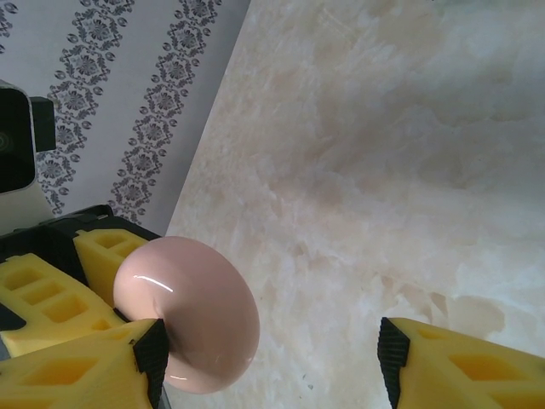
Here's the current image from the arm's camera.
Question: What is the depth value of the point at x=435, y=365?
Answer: around 6.4 cm

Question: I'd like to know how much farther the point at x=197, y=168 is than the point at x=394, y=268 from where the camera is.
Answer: around 34.8 cm

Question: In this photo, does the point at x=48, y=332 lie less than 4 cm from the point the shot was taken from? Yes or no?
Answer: no

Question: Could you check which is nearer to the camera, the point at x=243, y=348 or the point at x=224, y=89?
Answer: the point at x=243, y=348

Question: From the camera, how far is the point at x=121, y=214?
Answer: around 62.0 cm

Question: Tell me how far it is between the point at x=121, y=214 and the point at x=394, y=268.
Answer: around 53.8 cm

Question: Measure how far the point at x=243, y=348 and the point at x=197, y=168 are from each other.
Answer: around 50.3 cm

